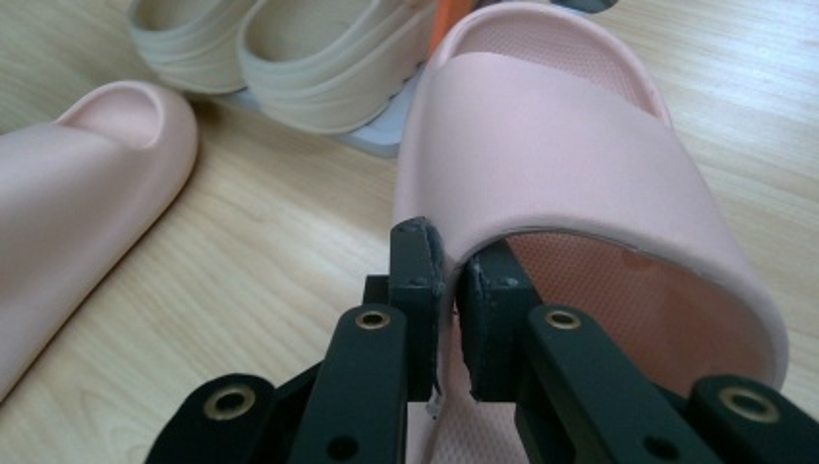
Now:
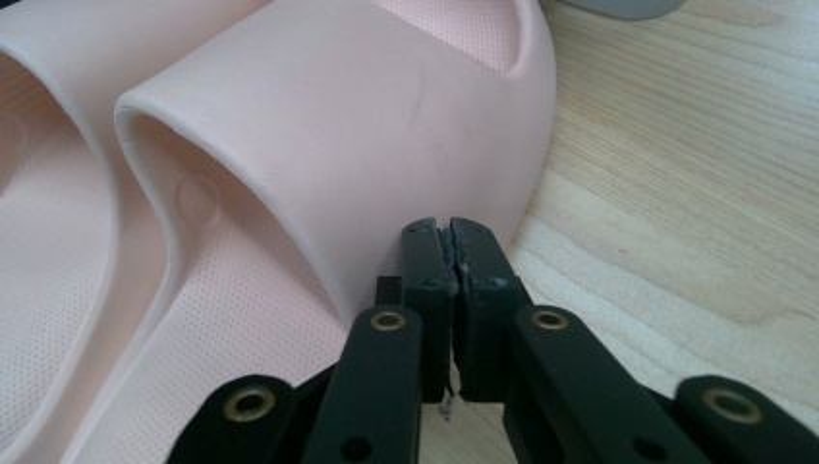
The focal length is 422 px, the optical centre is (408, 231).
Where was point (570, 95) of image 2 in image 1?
[345, 208]
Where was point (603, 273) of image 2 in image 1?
hidden
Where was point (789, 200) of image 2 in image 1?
hidden
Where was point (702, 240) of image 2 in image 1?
hidden
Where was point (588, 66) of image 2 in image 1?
[357, 188]
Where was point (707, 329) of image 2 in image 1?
hidden
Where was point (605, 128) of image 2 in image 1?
[363, 231]
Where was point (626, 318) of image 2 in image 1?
hidden
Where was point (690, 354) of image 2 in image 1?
hidden
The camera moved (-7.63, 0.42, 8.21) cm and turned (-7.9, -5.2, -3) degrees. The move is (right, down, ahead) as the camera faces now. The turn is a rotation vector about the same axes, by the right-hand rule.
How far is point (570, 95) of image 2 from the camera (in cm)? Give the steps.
Same point in image 1: (345, 208)
Lens distortion: small
Without the rotation = (345, 208) rotated by (7.9, 5.2, 3) degrees = (386, 147)
Parallax in x = 386 − 570 = -184 px
Pixels from centre = 386 − 408 = -22 px
Depth = (focal length × move right − pixels from centre × move ahead) / parallax = (422 × (-7.63) − (-22) × 8.21) / (-184) = (-3219.86 − (-180.62)) / (-184) = -3039.24 / (-184) = 16.5 cm
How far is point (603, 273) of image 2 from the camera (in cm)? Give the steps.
Same point in image 1: hidden, so can't triangulate
Estimated depth ≈ 13.9 cm
